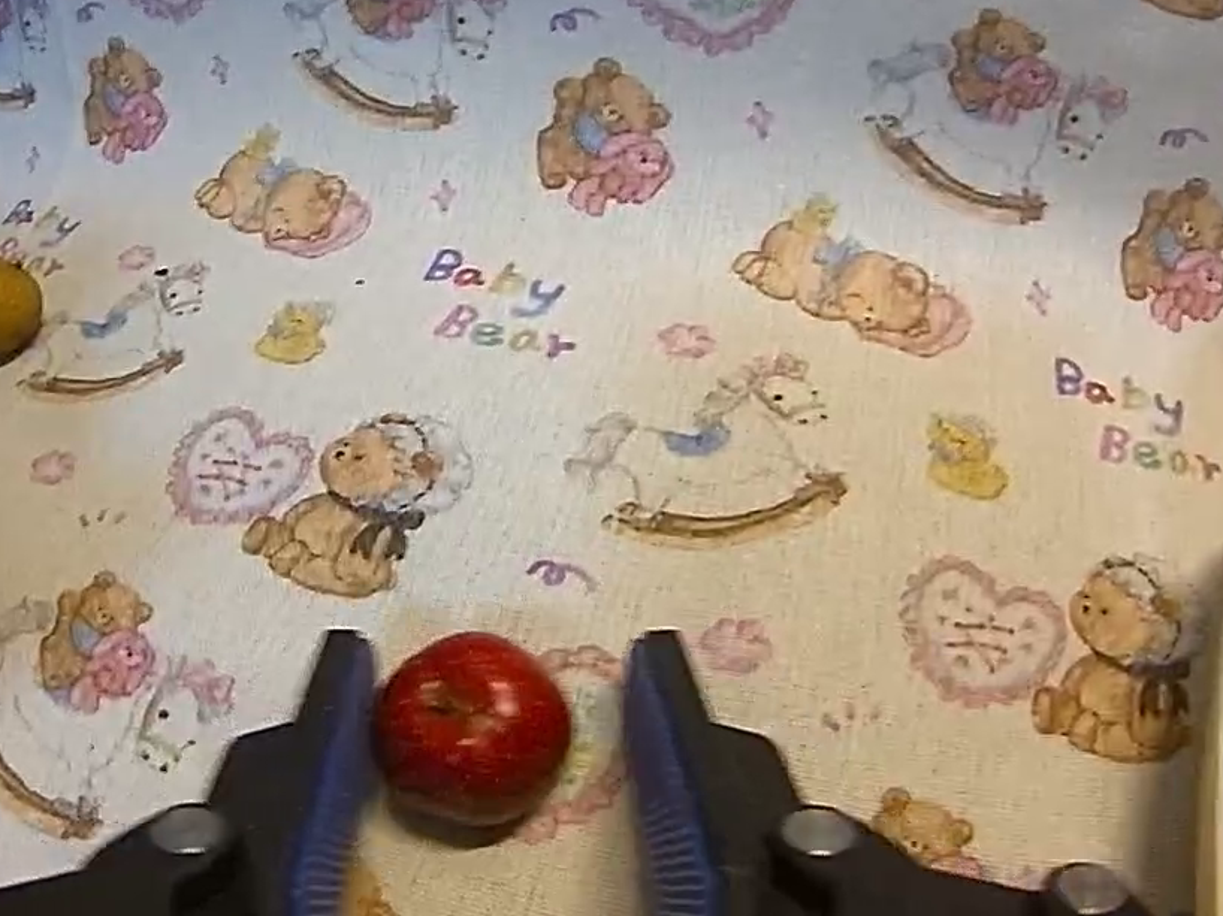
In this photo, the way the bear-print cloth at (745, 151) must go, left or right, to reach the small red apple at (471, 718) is left.
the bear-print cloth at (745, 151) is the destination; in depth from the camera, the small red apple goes farther
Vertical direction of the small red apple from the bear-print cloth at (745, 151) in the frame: down
